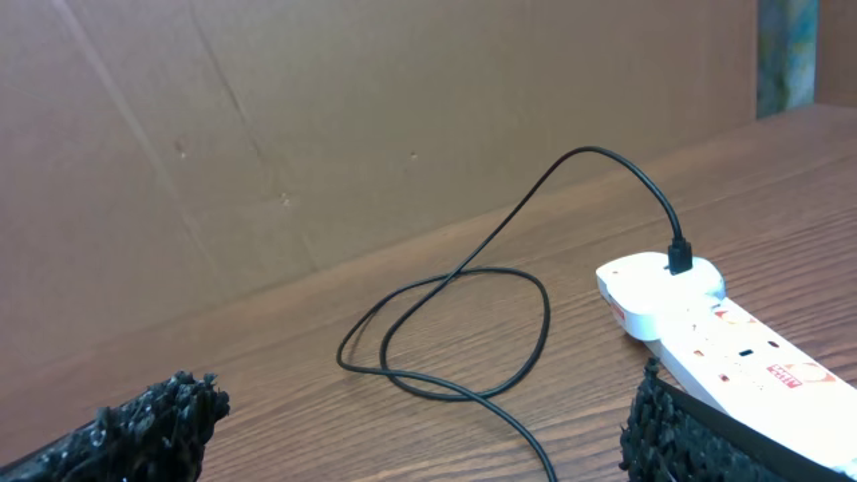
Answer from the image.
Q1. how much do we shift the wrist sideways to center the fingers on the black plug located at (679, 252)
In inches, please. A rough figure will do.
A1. About 7 in to the right.

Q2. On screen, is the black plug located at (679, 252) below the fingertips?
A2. No.

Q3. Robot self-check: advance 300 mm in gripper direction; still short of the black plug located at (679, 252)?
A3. no

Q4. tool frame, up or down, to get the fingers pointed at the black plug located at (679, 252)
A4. Go down.

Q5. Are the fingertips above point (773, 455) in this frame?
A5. Yes.

